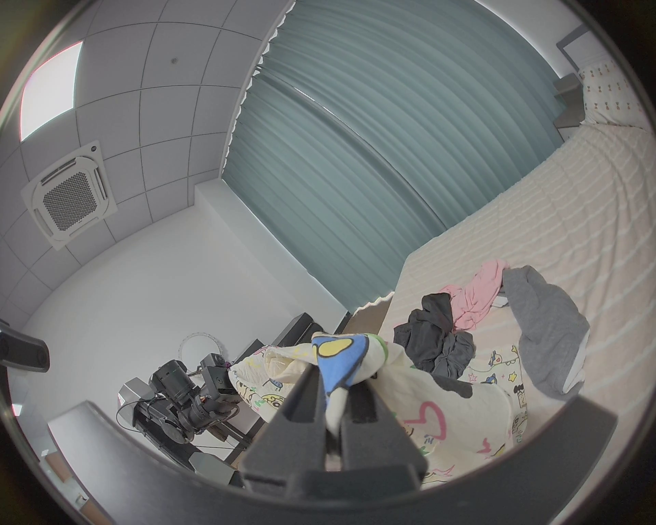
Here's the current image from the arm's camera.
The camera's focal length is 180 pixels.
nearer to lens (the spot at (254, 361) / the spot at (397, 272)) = spot at (254, 361)
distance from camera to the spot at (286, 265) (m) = 2.31
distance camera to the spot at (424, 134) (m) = 1.03
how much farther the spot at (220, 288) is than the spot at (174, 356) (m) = 0.65
